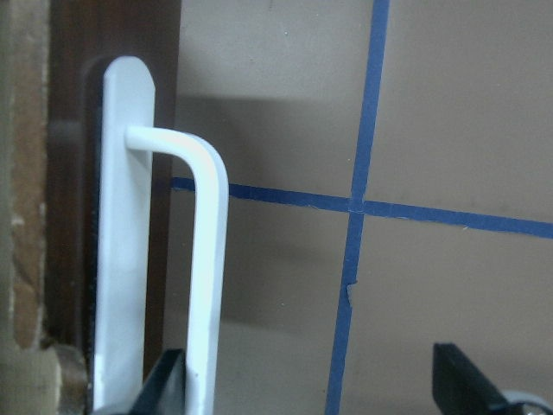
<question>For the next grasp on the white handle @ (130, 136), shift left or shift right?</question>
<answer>left</answer>
